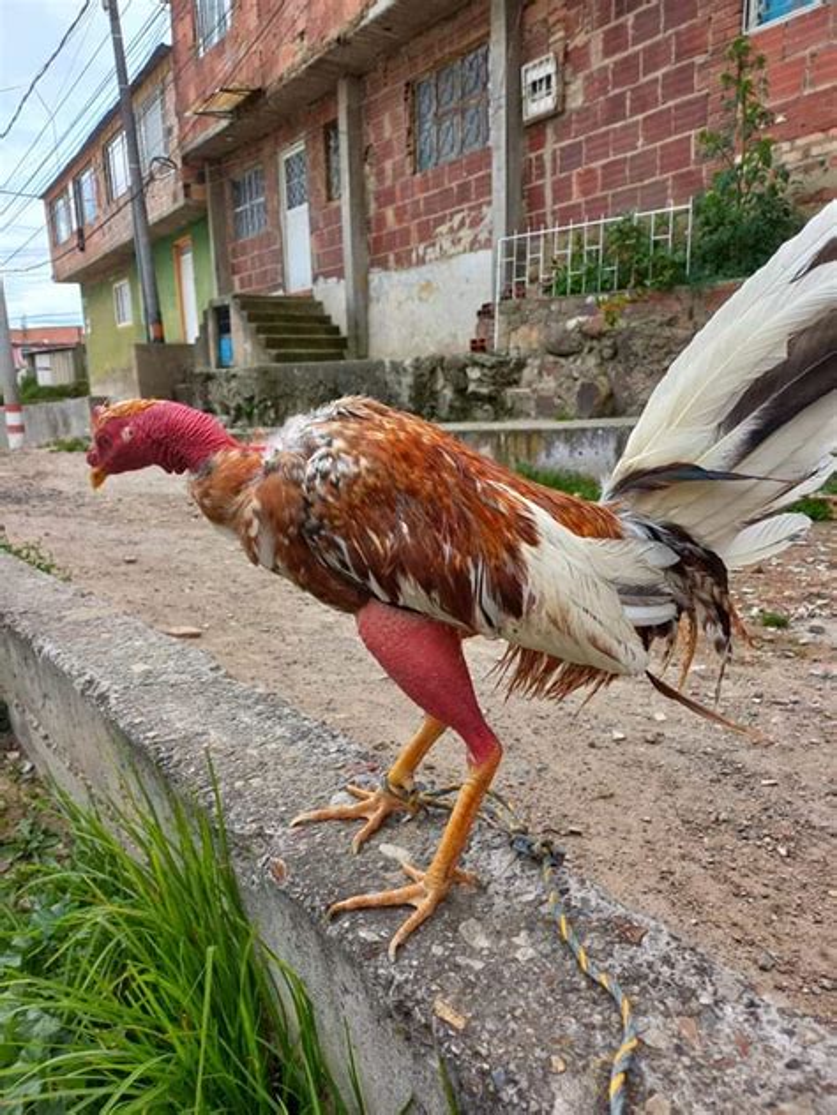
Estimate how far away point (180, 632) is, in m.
4.094
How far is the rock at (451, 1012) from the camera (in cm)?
111.1
